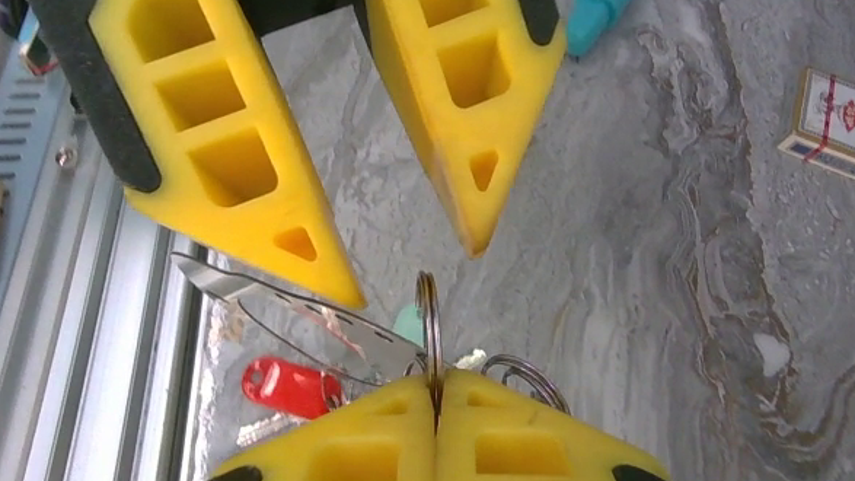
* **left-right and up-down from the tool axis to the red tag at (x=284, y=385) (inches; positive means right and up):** [-2.7, -4.9]
